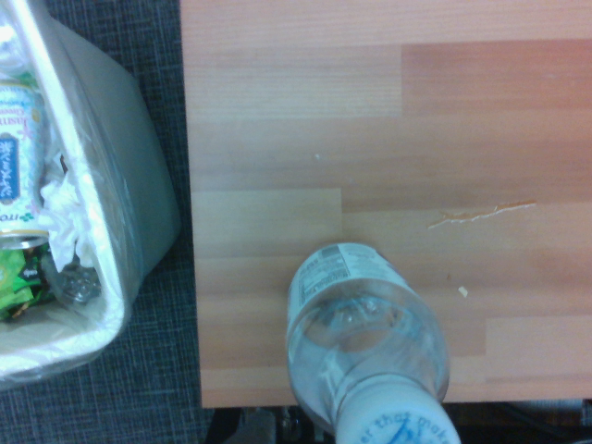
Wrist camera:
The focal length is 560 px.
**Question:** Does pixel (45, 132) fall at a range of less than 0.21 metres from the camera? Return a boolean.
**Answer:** False

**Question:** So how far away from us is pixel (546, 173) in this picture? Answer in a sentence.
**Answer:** The camera sees pixel (546, 173) at a depth of 35.1 centimetres.

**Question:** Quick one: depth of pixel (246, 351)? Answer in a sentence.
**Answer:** In camera coordinates, pixel (246, 351) has a depth of 36.3 centimetres.

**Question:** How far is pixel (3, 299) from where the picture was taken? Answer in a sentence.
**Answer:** The camera is separated from pixel (3, 299) by 49.9 centimetres.

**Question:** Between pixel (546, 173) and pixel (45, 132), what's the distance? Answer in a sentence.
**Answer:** The segment joining pixel (546, 173) and pixel (45, 132) has a length of 41.2 centimetres.

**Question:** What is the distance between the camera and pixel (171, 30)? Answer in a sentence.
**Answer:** From where the picture was taken, pixel (171, 30) is about 80.2 centimetres away.

